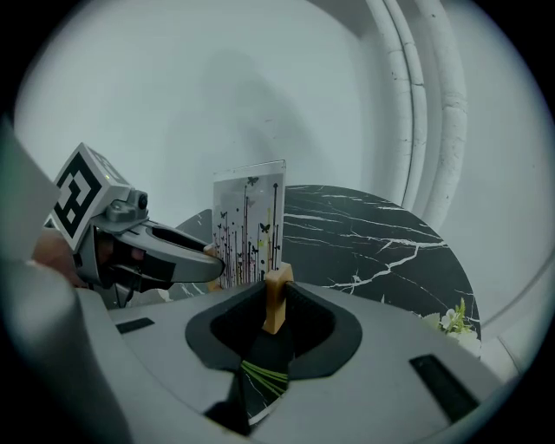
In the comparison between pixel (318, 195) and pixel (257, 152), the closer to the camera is pixel (318, 195).
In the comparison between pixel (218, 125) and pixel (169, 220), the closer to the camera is pixel (218, 125).
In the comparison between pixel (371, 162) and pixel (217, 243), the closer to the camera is pixel (217, 243).
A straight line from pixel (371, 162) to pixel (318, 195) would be 21.7 inches long.
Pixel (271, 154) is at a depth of 20.6 inches.
